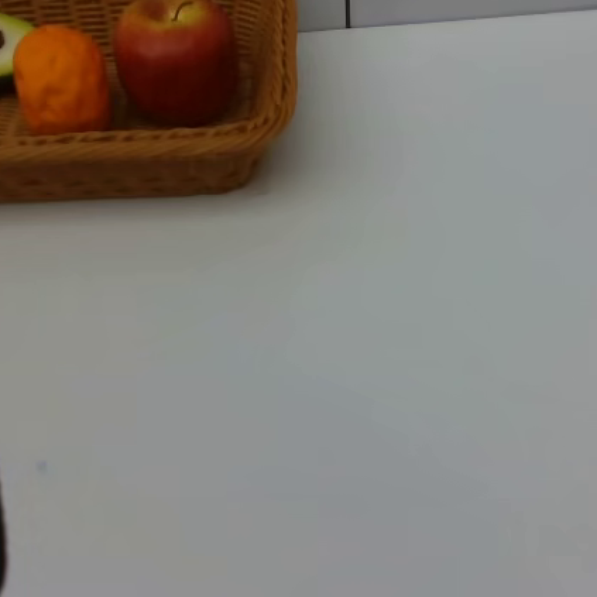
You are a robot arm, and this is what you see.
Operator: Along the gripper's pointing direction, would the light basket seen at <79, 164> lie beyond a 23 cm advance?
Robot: Yes.
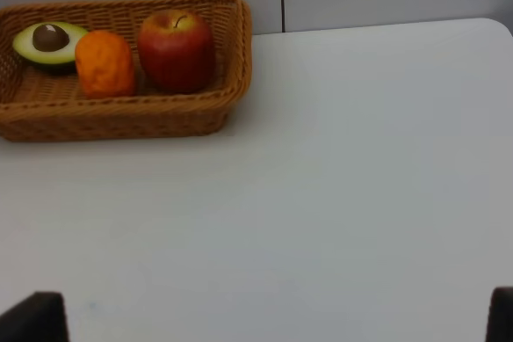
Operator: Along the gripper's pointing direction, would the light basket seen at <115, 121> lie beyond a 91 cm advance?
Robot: No.
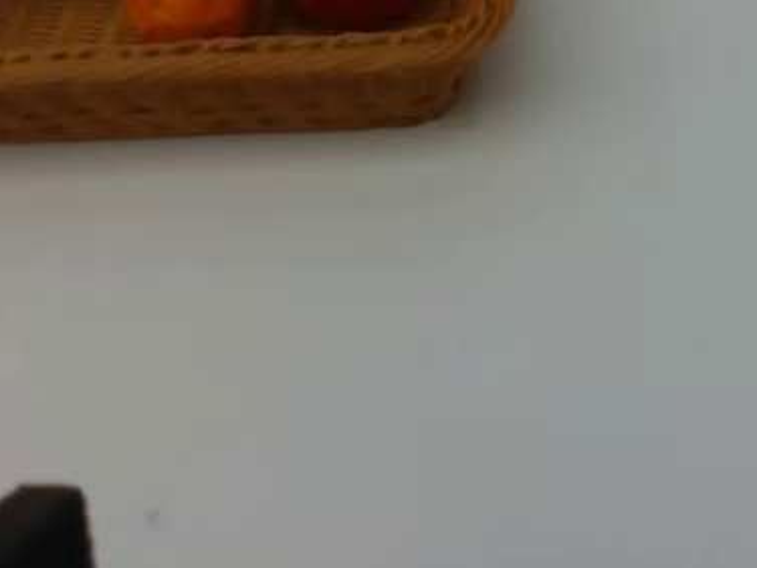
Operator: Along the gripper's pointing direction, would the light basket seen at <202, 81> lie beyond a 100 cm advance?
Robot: No.
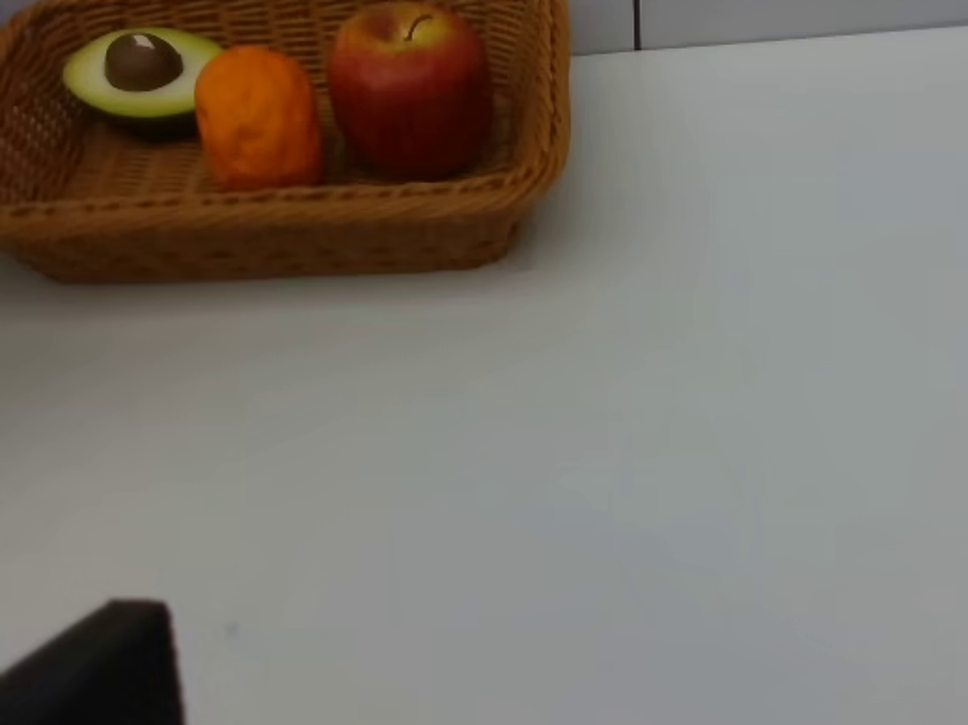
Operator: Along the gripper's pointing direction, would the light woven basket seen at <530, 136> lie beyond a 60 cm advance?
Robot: No.
